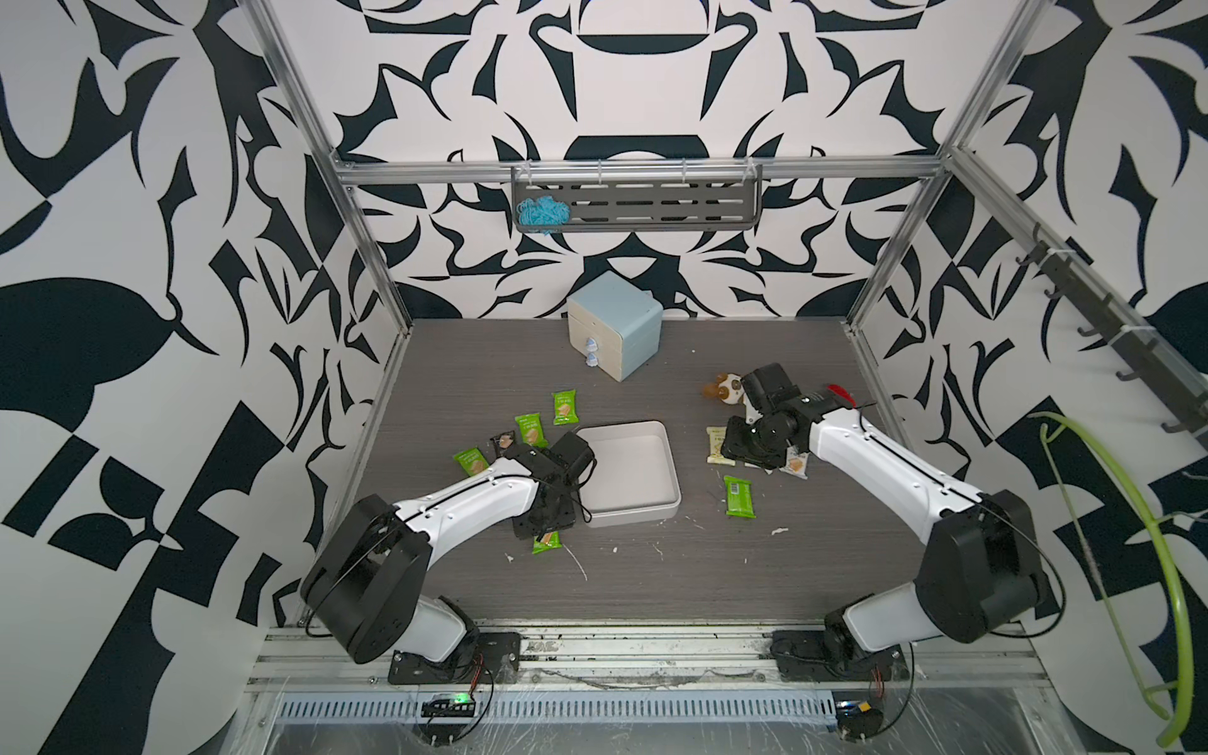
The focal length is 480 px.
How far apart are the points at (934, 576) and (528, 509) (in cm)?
44.3
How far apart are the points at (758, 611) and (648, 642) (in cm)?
19.4
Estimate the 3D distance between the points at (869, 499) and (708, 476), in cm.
43.1
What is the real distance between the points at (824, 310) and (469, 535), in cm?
107.0
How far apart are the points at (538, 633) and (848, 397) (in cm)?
80.8
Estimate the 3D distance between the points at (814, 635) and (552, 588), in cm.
43.5
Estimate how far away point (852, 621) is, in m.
0.641
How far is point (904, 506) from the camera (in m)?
0.495
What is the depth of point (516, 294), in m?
1.202
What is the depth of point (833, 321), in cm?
124.2
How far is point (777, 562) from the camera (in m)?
0.861
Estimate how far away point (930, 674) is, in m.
0.738
